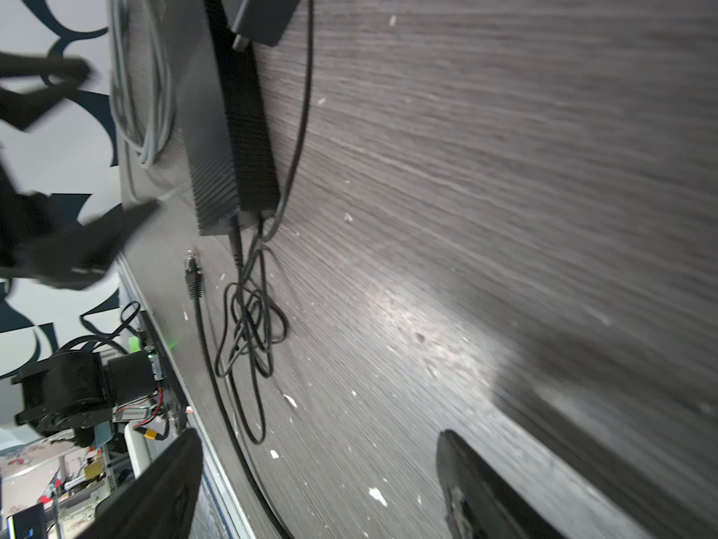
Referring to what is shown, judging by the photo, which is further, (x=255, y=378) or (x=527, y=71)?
(x=255, y=378)

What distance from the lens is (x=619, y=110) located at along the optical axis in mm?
82

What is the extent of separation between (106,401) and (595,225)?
1.605 ft

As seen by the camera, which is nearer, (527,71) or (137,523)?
(137,523)

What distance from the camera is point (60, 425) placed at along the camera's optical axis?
0.995ft

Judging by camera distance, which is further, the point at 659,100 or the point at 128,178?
the point at 128,178

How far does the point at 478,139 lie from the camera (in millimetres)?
102

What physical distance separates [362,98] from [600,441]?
0.134 m

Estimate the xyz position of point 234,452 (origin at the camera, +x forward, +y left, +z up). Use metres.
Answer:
(0.282, 0.123, -0.169)

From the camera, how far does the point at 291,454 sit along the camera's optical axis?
208 millimetres

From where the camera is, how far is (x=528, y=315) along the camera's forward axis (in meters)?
0.100

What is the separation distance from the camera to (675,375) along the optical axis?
82 millimetres

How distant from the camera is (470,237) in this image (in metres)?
0.108

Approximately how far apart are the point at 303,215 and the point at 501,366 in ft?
0.369

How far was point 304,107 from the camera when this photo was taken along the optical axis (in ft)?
0.490

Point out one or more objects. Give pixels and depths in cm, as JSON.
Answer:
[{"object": "black ribbed switch", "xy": [242, 139], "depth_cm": 16.0}]

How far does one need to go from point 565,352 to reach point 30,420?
0.482 metres

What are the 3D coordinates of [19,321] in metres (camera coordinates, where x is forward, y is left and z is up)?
(0.516, 0.680, -0.097)
